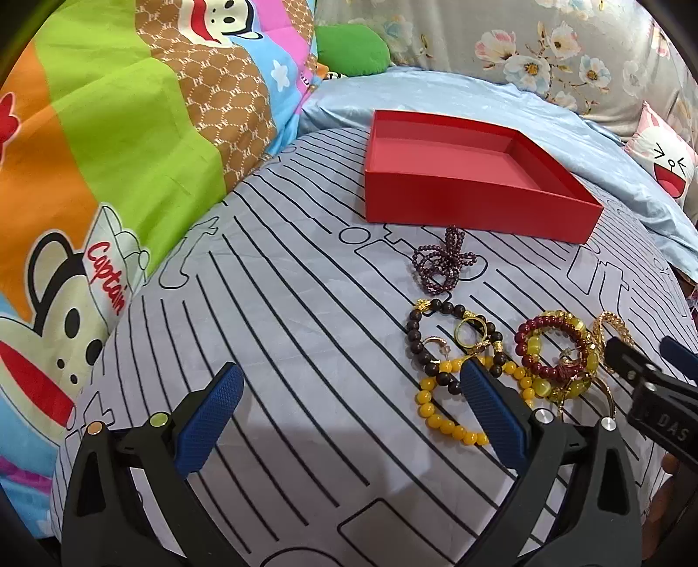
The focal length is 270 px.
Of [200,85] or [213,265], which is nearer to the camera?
[213,265]

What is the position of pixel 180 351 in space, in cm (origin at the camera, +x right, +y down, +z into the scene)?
(-11.2, 4.5, 15.0)

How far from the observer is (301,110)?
1.384 feet

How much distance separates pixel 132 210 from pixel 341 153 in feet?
0.881

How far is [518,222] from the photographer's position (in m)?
0.200

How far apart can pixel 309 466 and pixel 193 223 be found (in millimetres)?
252

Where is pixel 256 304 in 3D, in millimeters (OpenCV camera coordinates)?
(-62, 14, 174)

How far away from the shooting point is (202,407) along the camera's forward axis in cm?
7.7

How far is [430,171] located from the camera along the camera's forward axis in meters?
0.294

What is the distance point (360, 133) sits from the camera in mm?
393

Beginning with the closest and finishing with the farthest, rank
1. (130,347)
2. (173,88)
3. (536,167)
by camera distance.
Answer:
1. (130,347)
2. (173,88)
3. (536,167)

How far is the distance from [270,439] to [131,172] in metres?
0.273

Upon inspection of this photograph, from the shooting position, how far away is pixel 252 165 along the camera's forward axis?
0.327m

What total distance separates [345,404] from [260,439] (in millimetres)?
49

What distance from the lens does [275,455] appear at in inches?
4.42

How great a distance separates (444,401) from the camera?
12.9 cm

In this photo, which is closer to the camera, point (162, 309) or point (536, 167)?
point (162, 309)

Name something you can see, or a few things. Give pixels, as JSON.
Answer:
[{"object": "purple bead string", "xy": [443, 262]}, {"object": "colourful cartoon quilt", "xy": [109, 175]}, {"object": "gold ring", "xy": [469, 334]}, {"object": "dark brown bead bracelet", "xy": [417, 345]}, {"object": "dark red bead bracelet", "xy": [530, 349]}, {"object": "yellow bead bracelet", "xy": [441, 419]}]
